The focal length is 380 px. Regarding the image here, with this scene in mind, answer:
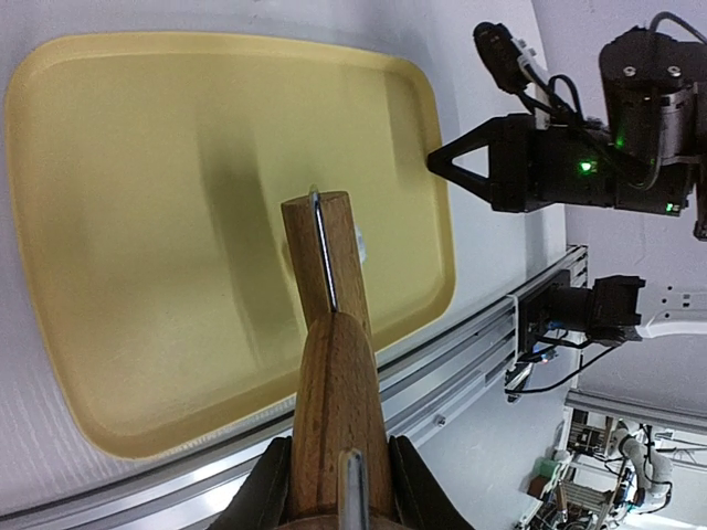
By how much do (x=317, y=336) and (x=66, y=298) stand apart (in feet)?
0.42

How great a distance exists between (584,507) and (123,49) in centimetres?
349.0

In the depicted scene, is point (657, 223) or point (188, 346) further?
point (657, 223)

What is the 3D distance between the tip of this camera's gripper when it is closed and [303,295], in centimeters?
7.7

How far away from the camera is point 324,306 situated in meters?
0.15

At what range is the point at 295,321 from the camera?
0.773 feet

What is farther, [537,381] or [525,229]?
[537,381]

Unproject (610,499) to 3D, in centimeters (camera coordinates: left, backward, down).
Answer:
(-206.5, -199.1, 187.5)

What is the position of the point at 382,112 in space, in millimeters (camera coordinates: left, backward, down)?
(-30, -275, -113)

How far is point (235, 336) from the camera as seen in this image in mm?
209

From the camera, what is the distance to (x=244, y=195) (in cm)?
20.9

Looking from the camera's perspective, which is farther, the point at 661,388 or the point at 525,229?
the point at 661,388

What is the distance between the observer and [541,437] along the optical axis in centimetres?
57.1

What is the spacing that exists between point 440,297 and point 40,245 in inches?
11.92

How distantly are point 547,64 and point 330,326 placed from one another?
67.8cm

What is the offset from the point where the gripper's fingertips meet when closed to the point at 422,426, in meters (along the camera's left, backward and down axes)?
(-0.070, -0.219, 0.101)

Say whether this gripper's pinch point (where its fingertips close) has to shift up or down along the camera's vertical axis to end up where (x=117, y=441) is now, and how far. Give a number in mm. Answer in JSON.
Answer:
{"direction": "down", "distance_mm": 48}

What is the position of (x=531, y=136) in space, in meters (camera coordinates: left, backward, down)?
(-0.127, -0.225, -0.083)

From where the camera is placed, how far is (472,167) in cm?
35.8

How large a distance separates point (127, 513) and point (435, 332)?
288mm

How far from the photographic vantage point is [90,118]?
0.490ft

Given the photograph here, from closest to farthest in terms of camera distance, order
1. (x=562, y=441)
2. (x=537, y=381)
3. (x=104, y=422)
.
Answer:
(x=104, y=422) < (x=537, y=381) < (x=562, y=441)

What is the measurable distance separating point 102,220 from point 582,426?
120.47 inches

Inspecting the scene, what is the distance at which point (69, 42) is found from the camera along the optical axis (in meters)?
0.14

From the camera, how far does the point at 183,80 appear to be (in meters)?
0.18

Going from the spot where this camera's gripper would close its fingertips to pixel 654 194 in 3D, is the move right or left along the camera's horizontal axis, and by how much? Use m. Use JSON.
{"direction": "right", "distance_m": 0.185}

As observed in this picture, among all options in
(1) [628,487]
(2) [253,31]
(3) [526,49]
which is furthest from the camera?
(1) [628,487]
